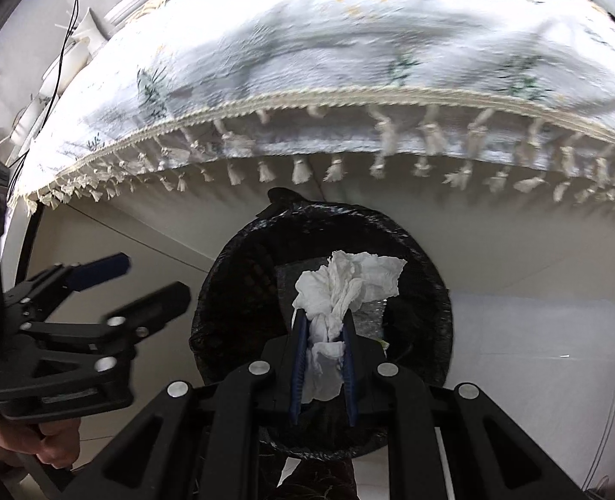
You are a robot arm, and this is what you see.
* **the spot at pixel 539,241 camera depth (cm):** 25.3
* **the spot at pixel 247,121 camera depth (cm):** 14.2
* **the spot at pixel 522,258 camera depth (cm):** 32.0
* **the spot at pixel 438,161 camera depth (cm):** 15.9
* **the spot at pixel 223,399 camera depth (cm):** 6.1
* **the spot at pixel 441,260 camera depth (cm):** 37.9
